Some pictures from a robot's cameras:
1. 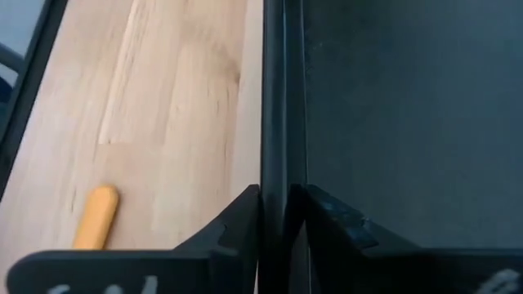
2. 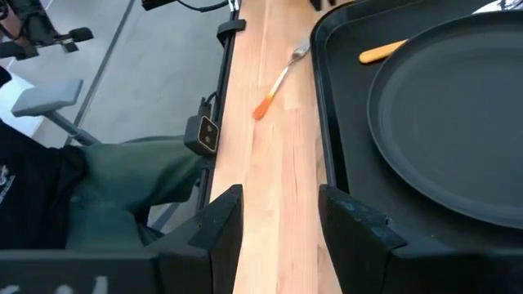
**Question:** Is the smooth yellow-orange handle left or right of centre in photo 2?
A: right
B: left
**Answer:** A: right

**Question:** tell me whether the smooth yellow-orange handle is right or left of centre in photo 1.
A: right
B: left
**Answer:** B: left

